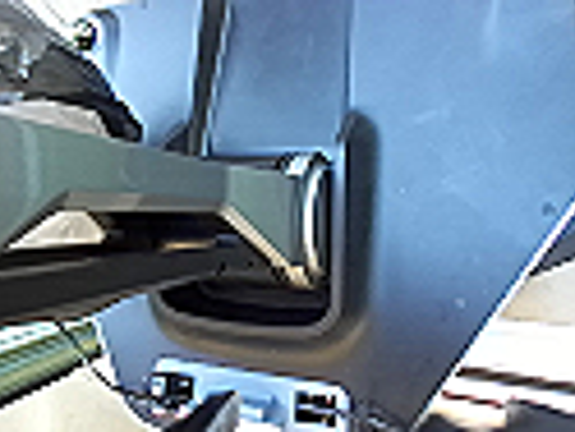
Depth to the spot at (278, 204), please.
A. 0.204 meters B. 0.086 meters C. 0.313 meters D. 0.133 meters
C. 0.313 meters
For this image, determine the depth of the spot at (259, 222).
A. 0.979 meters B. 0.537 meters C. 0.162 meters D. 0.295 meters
D. 0.295 meters
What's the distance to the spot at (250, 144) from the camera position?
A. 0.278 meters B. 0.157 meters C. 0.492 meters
C. 0.492 meters
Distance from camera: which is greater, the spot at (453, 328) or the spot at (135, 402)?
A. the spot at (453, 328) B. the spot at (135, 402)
B. the spot at (135, 402)
